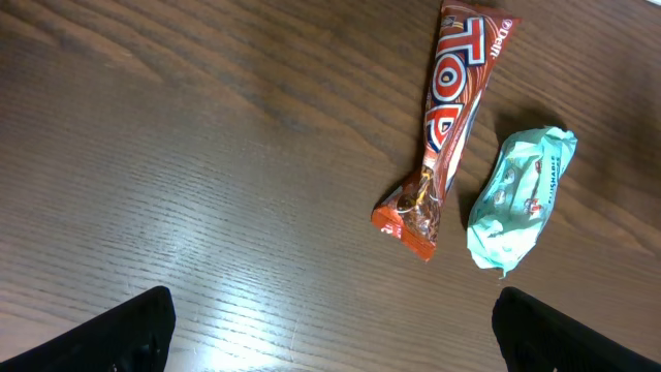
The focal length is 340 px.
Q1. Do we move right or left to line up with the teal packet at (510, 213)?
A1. right

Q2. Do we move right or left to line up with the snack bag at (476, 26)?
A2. right

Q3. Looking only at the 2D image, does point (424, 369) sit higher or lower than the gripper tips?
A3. lower

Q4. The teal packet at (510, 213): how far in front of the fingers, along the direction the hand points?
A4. approximately 0.139 m

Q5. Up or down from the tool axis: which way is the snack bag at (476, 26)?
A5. up

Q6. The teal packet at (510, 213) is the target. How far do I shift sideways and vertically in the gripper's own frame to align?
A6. right: 0.129 m; down: 0.052 m

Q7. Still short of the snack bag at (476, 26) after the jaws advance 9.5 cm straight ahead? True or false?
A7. true

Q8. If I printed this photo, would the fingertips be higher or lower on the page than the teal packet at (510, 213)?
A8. lower

